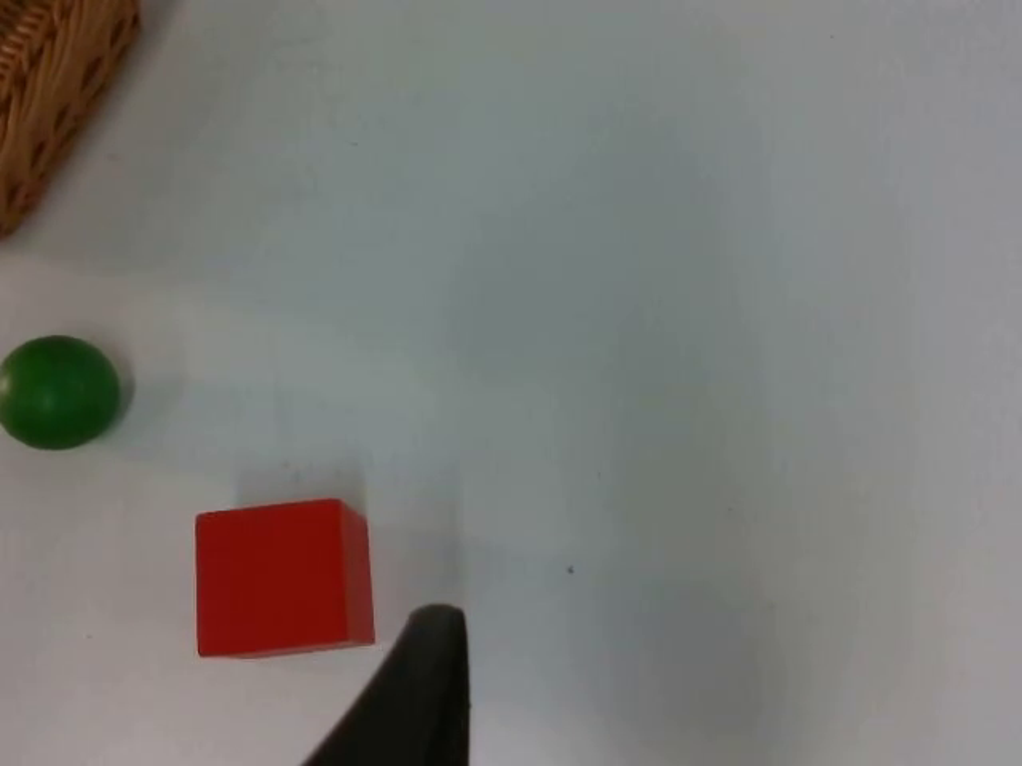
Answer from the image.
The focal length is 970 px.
<question>where is the green ball relative to the camera? answer as x, y, z in cm, using x forward, y right, z down.</question>
<answer>36.2, -16.6, -1.1</answer>
